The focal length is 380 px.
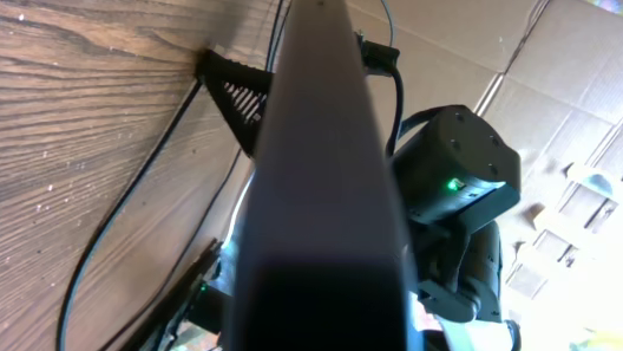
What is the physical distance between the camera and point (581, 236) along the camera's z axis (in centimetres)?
106.3

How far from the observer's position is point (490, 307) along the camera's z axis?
0.991 feet

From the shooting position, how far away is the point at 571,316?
3.735 feet

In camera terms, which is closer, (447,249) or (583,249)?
(447,249)

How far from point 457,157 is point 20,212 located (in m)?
0.23

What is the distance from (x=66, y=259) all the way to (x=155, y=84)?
0.12 meters

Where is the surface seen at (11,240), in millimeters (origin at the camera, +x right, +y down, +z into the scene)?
(-140, 30, 169)

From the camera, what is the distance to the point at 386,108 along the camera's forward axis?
39.36 inches

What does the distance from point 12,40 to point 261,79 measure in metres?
0.17

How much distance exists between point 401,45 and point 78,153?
92.6cm

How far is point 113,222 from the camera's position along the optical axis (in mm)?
267

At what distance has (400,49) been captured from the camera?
989 millimetres

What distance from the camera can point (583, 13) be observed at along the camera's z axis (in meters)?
0.92

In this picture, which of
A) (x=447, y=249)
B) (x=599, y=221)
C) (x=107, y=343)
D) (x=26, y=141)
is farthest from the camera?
(x=599, y=221)

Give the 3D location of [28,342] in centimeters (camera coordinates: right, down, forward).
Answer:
(-17.5, 10.3, 22.5)

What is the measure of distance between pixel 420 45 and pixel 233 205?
62.4 cm

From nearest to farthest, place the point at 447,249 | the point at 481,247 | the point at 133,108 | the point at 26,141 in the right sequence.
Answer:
the point at 26,141 < the point at 133,108 < the point at 447,249 < the point at 481,247

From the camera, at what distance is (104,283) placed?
0.30 meters

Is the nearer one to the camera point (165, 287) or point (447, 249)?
point (447, 249)

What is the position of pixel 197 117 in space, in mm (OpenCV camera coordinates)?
(-102, -52, 337)

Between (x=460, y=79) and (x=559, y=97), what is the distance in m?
0.24

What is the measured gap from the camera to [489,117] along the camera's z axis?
100.9 cm

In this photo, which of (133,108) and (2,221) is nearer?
(2,221)
